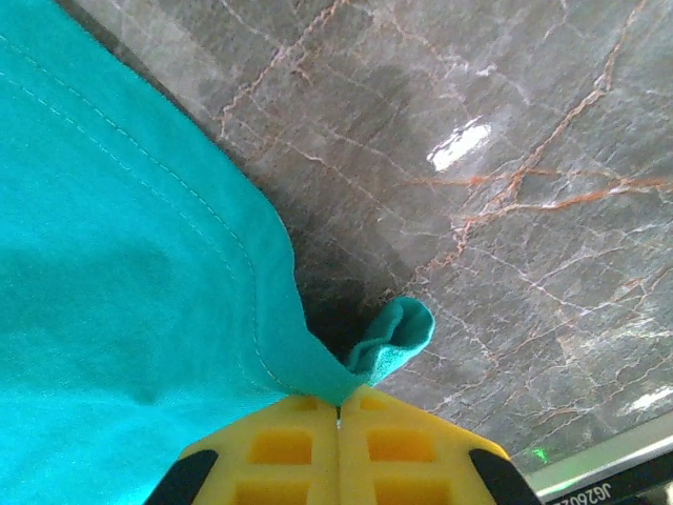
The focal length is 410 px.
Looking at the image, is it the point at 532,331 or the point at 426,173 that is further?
the point at 532,331

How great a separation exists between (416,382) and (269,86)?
0.107 meters

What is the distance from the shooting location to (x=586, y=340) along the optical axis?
0.138 metres

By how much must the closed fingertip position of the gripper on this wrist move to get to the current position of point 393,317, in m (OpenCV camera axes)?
(0.014, -0.017, 0.019)

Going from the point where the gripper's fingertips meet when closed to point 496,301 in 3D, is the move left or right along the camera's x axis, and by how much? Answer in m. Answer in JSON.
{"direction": "right", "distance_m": 0.047}

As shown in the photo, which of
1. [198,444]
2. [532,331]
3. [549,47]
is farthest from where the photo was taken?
[532,331]

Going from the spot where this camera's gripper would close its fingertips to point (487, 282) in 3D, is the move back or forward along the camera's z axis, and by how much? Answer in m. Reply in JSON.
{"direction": "forward", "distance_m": 0.028}

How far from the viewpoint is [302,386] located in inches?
3.53

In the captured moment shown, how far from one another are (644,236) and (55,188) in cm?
15.7

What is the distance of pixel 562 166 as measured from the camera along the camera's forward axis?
0.336 feet

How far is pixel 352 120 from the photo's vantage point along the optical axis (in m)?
0.092

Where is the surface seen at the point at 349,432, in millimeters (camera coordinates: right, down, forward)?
(1, 31, 68)

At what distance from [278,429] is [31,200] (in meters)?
0.083

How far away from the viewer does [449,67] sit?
8.7 centimetres

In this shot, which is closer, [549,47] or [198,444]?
[198,444]

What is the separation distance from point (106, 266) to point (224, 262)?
32mm

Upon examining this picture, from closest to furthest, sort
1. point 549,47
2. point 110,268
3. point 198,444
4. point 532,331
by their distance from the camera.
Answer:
point 198,444, point 549,47, point 110,268, point 532,331

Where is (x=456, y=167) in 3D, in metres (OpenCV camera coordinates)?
(0.028, -0.020, 0.100)

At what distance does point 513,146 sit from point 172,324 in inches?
4.14

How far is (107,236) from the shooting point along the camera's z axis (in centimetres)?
10.6

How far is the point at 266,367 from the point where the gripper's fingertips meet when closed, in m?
0.025

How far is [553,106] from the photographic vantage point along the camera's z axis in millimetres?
94

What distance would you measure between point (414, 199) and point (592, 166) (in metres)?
0.046

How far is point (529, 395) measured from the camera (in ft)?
0.499

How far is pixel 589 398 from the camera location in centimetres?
15.7

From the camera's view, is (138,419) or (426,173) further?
(138,419)

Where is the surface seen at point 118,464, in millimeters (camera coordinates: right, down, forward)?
(-83, 81, 153)
